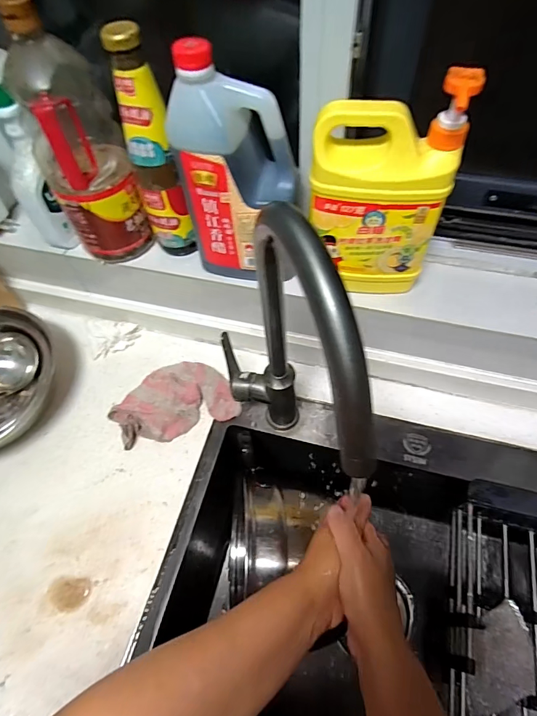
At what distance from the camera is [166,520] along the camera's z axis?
0.527m

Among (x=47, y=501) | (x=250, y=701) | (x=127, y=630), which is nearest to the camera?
(x=250, y=701)

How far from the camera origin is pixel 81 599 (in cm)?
48.3

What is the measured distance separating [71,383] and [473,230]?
643 millimetres

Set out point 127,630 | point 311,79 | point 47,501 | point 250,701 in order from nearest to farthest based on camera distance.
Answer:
point 250,701 < point 311,79 < point 127,630 < point 47,501

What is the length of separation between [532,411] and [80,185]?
0.677 m

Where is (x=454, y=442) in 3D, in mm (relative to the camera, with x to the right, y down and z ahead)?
(265, 120, 575)

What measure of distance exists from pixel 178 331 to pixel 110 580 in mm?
373

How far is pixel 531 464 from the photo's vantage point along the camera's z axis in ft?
1.821

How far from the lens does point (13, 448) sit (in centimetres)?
57.9

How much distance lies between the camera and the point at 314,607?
338 mm

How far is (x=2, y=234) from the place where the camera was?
628 millimetres

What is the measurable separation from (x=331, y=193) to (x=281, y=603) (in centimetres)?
38.9

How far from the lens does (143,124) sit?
17.40 inches

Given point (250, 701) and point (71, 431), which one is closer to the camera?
point (250, 701)

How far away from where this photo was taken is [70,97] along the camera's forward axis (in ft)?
1.410

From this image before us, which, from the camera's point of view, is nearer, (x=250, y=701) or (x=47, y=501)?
(x=250, y=701)

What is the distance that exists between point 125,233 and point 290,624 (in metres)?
0.494

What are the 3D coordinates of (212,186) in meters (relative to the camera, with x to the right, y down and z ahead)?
(-0.062, -0.187, 0.441)

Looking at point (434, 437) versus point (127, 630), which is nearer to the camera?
point (127, 630)

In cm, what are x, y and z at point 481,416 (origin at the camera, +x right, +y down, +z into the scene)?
(31.0, 8.5, 58.6)

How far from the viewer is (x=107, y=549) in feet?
1.674

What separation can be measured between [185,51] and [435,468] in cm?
55.7
